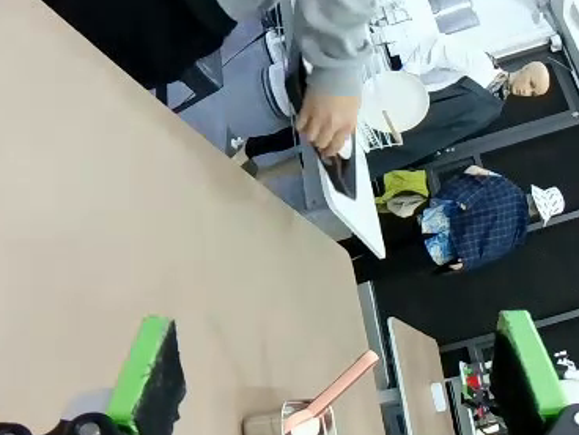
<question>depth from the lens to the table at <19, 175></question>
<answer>16.2 inches</answer>
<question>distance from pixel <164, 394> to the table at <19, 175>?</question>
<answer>13.5 inches</answer>
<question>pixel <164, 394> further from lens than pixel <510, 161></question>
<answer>no</answer>
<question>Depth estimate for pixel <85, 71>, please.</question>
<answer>20.7 inches</answer>
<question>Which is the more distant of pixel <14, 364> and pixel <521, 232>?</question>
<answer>pixel <521, 232></answer>
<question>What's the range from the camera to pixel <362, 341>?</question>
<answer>48.0 inches</answer>
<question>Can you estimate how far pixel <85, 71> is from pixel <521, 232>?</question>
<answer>119.2 inches</answer>
